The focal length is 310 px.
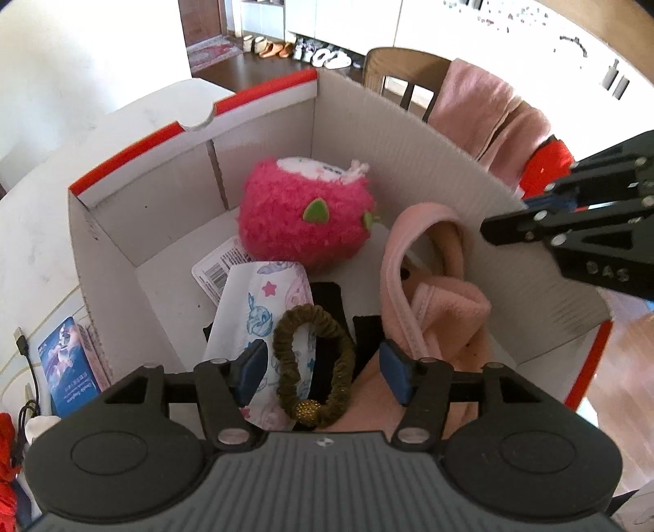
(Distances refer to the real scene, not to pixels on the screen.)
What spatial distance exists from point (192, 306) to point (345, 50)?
7.485 ft

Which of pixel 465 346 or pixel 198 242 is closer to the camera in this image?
pixel 465 346

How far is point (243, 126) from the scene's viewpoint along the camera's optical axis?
0.679ft

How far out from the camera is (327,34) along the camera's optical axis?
1.719 metres

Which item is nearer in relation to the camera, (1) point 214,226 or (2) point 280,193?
(2) point 280,193

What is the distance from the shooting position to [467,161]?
6.32 inches

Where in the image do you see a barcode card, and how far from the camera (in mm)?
[216,269], 208 mm

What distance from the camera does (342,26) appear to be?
158.7cm

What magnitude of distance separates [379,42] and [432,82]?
1540 millimetres

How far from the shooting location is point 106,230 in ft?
0.611

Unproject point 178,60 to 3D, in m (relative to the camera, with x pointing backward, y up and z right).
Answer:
(-0.898, 0.838, -0.574)

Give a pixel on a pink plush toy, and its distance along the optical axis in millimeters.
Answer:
[307, 213], 174 millimeters

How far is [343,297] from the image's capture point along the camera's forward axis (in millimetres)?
232

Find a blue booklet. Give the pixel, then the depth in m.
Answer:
(69,360), 0.166 m

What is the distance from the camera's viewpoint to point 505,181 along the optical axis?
1.417 ft

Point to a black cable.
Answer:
(23, 346)

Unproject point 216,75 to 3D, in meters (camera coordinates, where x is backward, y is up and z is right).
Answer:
(-1.847, 1.471, -0.799)

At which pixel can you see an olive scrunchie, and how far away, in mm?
(314, 364), 189 mm

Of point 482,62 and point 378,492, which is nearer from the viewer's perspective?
point 378,492

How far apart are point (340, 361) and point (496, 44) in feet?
5.627

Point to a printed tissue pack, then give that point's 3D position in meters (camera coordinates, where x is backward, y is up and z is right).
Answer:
(254, 310), at (-0.182, -0.023, -0.042)

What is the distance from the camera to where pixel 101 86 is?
0.728 meters

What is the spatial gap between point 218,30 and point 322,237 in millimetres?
3225
